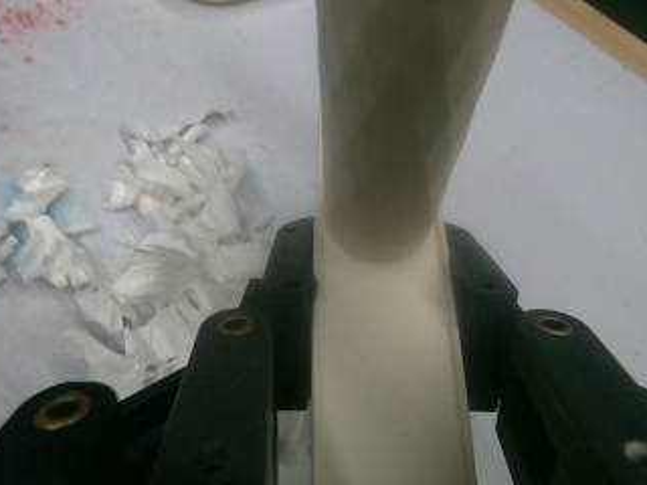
Looking at this photo, what's the depth of the point at column 132, row 459?
[A] 3.3 centimeters
[B] 11.6 centimeters
[C] 6.1 centimeters
[D] 1.7 centimeters
[C] 6.1 centimeters
Who's closer to the camera, the point at column 395, row 287 or the point at column 239, row 247?
[A] the point at column 395, row 287
[B] the point at column 239, row 247
[A] the point at column 395, row 287
How much is the distance from the point at column 354, row 225 to the point at column 310, row 192?
[A] 6.0 centimeters
[B] 21.6 centimeters
[C] 40.7 centimeters
[D] 11.4 centimeters
[D] 11.4 centimeters
Roughly how far is the point at column 395, row 287 from the point at column 132, row 459 in the actual scene?
[A] 5.3 centimeters
[B] 11.2 centimeters
[A] 5.3 centimeters
